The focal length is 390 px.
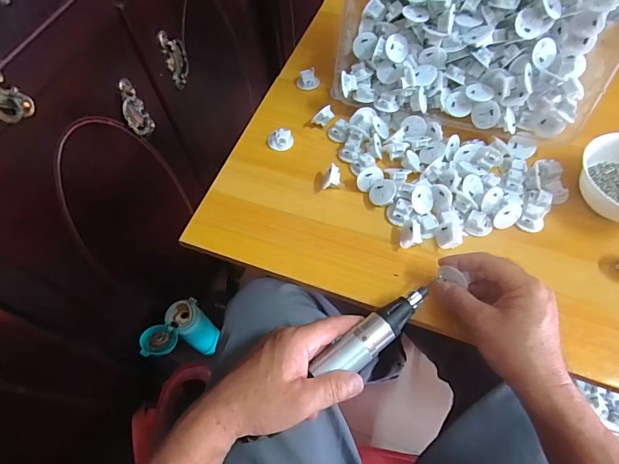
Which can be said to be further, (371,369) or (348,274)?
(371,369)

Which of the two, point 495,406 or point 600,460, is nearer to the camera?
point 600,460

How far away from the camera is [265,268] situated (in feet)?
1.405

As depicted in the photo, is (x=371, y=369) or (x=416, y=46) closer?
(x=416, y=46)

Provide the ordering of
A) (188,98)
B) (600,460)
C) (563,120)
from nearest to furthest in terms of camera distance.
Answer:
(600,460) → (563,120) → (188,98)

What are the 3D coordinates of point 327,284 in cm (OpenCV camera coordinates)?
(2.0, 5.6, 41.8)

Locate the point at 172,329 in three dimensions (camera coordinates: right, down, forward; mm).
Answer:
(-244, 174, 695)

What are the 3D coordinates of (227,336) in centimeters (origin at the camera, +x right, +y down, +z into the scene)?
(-8.4, 10.7, 40.1)

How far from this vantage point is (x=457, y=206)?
444 mm

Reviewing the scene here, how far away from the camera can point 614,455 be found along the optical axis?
0.275 meters

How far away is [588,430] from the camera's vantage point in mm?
284

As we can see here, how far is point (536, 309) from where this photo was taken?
32.2 centimetres

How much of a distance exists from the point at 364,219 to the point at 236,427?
0.848 ft

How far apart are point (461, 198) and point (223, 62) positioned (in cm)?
47.8

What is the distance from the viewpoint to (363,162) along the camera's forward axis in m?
0.477

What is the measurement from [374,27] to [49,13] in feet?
1.145

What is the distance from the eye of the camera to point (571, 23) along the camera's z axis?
0.436 meters

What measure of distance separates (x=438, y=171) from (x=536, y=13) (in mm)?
201

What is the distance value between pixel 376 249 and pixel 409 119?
0.593 feet

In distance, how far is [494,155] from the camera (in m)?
0.460

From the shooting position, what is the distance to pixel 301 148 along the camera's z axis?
0.510 m

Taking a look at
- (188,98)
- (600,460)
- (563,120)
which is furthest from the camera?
(188,98)

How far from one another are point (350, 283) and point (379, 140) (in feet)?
0.608
